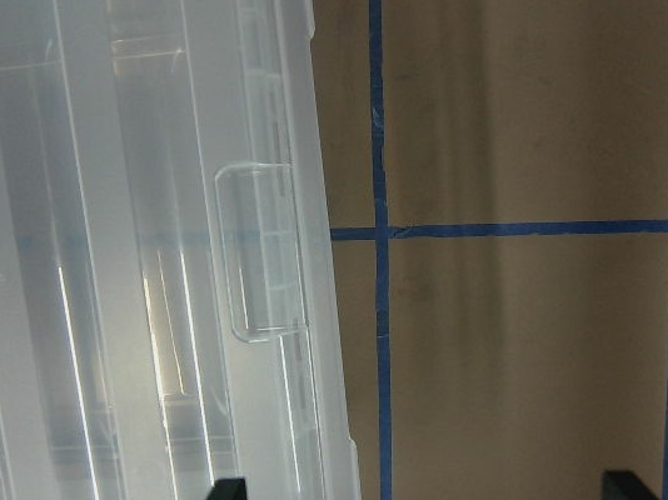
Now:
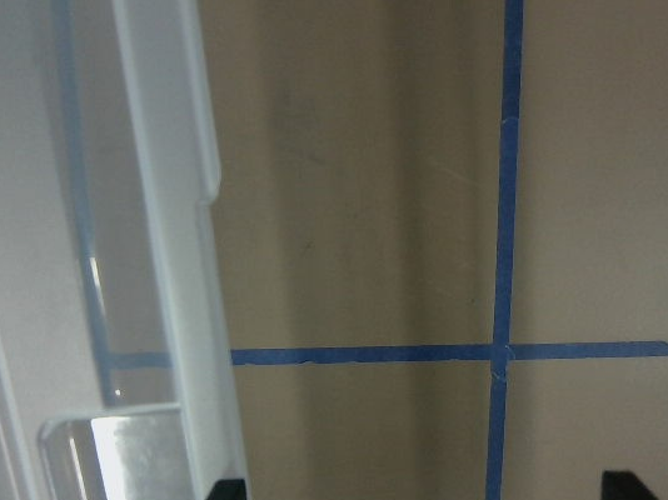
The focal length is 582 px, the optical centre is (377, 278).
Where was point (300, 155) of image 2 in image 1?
[533, 78]
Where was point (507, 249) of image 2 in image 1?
out of view
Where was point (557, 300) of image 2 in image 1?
out of view
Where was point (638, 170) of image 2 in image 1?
out of view
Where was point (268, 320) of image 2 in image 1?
[505, 202]
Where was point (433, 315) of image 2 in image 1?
[628, 197]
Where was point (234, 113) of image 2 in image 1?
[488, 50]
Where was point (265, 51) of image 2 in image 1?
[511, 7]
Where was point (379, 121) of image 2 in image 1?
[590, 53]
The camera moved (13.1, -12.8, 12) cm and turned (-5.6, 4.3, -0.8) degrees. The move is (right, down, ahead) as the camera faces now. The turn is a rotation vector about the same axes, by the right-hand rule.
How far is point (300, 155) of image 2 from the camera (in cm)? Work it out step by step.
Same point in image 1: (533, 78)
Lens distortion: small
Corrected for the turn = (533, 78) rotated by (5.6, -4.3, 0.8) degrees = (495, 18)
Disparity in x = 495 - 300 = 195 px
Pixels from centre = 495 - 377 = 118 px
Depth = (focal length * move right - pixels from centre * move ahead) / disparity = (582 * 13.1 - 118 * 12) / 195 = (7624.2 - 1416) / 195 = 6208.2 / 195 = 31.8 cm
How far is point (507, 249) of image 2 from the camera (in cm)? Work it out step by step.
Same point in image 1: out of view, so can't triangulate
Depth by eye ~ 33.6 cm
